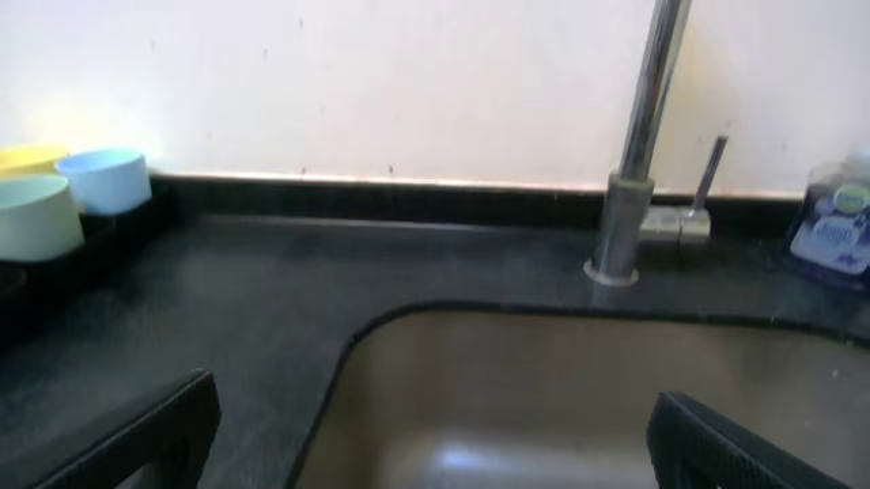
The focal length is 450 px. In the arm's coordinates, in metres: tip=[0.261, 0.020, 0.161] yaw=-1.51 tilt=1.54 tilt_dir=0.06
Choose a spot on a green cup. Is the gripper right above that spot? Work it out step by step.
Green cup: at (40, 219)
Where the gripper would land: below the picture
Error right in the picture ~ -0.341 m
Error up in the picture ~ 0.262 m
Picture right, in the arm's axes = (cos(yaw), sin(yaw)) = (cos(-1.51), sin(-1.51)) = (0.061, -0.998)
Picture up, in the arm's axes = (-sin(yaw), cos(yaw)) = (0.998, 0.061)
Move = error right * picture right + error up * picture up = -0.341 * (0.061, -0.998) + 0.262 * (0.998, 0.061) = (0.241, 0.356) m
Goal = tip + move = (0.261, 0.020) + (0.241, 0.356) = (0.502, 0.376) m
Length of the move = sqrt(0.241**2 + 0.356**2) = 0.430 m
Lined up (within 0.02 m)? 0.430 >= 0.02, so no
